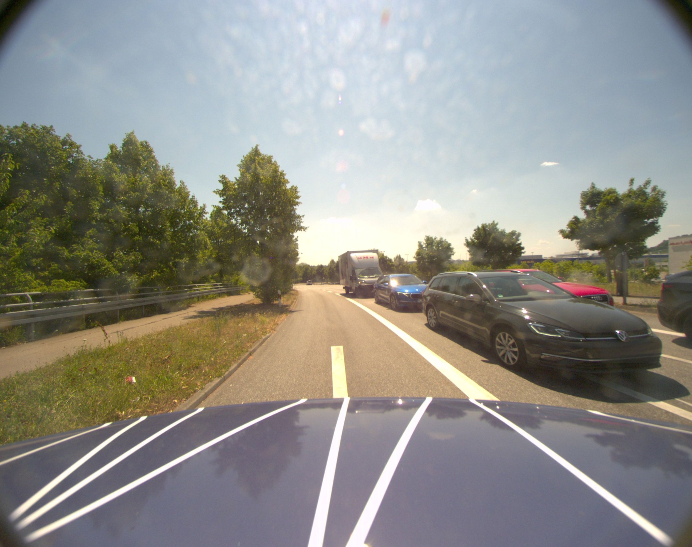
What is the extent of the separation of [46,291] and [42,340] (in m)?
1.33

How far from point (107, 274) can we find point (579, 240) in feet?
106

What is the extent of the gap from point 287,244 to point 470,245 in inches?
1165

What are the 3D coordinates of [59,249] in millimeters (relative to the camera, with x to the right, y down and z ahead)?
(-9429, -886, 7949)

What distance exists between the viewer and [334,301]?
15520 millimetres

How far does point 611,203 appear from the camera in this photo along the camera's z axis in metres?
18.6

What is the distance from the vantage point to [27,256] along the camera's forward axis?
5.97 m

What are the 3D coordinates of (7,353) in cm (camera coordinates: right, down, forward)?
(-777, 177, 556)

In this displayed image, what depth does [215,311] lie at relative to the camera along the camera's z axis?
12.0m

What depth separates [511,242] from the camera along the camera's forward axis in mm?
31998

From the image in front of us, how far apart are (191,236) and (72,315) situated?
23.8ft

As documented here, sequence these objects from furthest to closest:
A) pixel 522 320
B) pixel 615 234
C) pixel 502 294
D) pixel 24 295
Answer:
pixel 615 234
pixel 24 295
pixel 502 294
pixel 522 320

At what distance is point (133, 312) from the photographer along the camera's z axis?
997cm

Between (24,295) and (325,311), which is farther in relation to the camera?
(325,311)

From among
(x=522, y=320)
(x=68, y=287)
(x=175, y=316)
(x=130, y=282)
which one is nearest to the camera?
(x=522, y=320)

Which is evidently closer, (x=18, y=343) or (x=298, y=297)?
(x=18, y=343)

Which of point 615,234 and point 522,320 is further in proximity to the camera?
point 615,234

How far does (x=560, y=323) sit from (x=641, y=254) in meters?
34.0

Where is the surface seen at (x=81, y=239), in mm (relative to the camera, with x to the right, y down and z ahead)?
(-10243, -1396, 9341)

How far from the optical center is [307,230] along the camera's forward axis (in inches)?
525

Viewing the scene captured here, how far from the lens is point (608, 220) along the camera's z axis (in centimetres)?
1806

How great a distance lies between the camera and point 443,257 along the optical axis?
136ft

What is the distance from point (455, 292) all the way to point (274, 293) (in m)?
9.90
